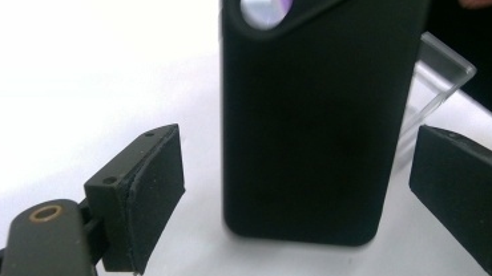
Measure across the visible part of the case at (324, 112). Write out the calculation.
True size ≈ 7.2 cm
Endpoints: (222, 112), (403, 112)
Apparent size = 403 - 222 = 181 px
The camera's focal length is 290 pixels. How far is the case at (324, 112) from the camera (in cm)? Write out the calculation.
Distance from the camera = focal length · true size / apparent size = 290 · 7.2 / 181 = 11.5 cm
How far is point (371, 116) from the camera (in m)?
0.11
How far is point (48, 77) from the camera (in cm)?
20.0
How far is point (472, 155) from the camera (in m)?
0.07
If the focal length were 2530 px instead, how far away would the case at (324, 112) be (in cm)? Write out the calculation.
Distance from the camera = focal length · true size / apparent size = 2530 · 7.2 / 181 = 100.6 cm
